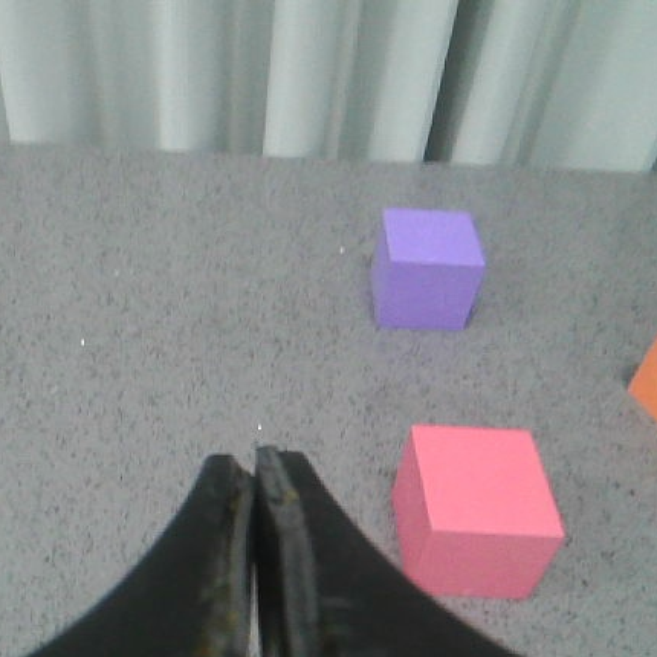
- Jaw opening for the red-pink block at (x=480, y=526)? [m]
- 0.084 m
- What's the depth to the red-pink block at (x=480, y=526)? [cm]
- 33.8 cm
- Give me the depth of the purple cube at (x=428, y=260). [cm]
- 48.0 cm
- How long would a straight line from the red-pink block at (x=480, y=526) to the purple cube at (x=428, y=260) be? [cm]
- 19.6 cm
